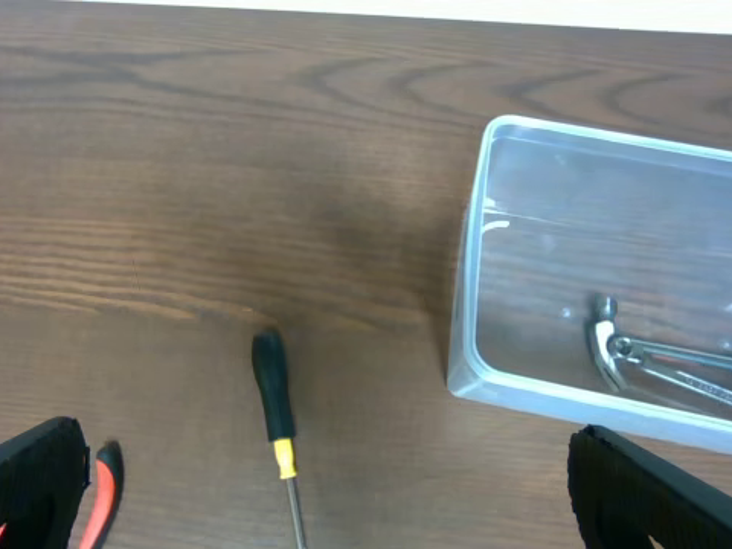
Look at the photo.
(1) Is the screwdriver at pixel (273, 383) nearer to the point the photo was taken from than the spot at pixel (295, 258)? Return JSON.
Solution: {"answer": true}
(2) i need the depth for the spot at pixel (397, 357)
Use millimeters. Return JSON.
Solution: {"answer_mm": 366}
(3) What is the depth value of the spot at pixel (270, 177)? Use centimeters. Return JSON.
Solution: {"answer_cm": 42.6}
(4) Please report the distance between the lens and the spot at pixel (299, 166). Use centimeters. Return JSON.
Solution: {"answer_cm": 43.3}
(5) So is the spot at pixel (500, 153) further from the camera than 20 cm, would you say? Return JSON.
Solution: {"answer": true}
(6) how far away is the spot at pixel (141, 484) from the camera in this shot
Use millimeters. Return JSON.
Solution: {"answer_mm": 314}
